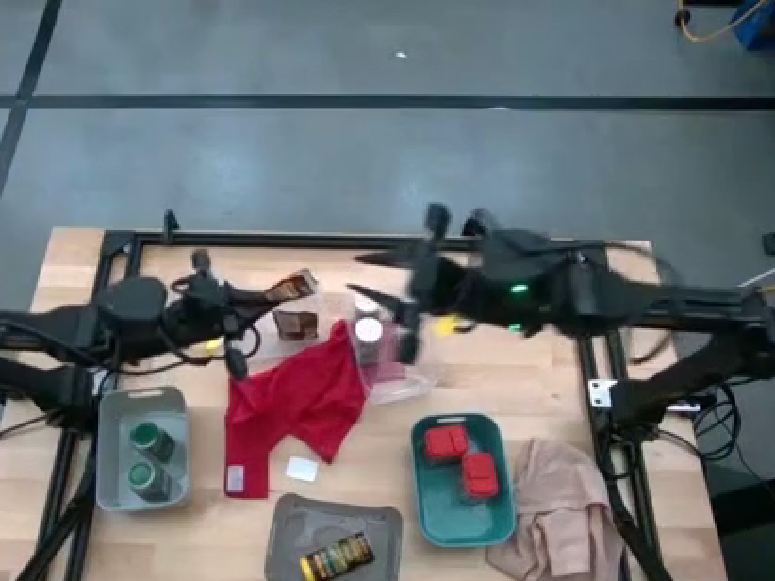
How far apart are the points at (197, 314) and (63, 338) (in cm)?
16.7
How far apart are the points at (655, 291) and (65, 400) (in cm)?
79.8
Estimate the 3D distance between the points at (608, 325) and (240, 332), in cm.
43.6
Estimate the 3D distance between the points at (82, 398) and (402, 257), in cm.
55.8
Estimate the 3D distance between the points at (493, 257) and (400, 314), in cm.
13.9
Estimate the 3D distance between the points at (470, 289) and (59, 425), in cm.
68.6
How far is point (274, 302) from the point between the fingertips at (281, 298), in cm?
1.6
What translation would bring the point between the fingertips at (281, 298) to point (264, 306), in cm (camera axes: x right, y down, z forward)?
-2.1, 1.1, -1.8
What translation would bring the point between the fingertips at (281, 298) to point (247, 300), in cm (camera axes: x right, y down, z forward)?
-4.3, 0.4, -2.4
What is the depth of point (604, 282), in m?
0.623
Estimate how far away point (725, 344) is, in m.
0.720
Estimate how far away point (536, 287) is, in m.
0.579
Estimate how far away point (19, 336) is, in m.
0.720
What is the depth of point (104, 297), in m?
0.677
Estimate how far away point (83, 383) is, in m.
0.927
